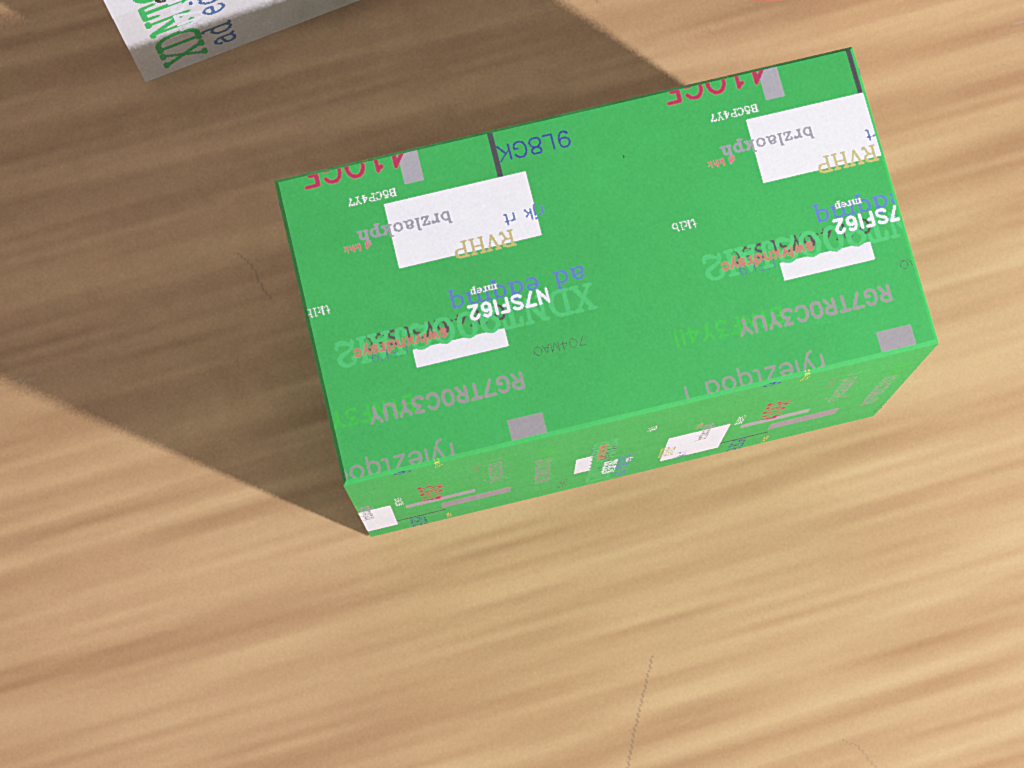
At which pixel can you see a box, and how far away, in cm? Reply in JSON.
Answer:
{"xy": [606, 290], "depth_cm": 40.6}

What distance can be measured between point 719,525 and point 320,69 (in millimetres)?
144

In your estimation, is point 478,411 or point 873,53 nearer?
point 478,411

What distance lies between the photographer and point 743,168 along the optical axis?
41.1 centimetres

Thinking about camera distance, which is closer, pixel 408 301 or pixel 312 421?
pixel 408 301

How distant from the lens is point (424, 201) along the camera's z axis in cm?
41.0

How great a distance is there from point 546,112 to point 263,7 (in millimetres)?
71

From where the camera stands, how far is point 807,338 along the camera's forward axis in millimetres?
404

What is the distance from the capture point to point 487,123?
495 millimetres

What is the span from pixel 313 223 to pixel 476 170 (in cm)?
3.4

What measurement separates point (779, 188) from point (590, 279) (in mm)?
42

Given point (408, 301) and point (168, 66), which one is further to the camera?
point (168, 66)

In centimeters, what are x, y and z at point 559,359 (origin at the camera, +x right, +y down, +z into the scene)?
(0.9, -0.5, 40.4)

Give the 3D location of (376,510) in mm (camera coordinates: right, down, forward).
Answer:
(-29, 27, 438)

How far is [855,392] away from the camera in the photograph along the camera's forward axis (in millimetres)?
439

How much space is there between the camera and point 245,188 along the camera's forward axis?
491mm

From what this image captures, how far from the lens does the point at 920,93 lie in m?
0.50

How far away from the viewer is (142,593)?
18.59 inches
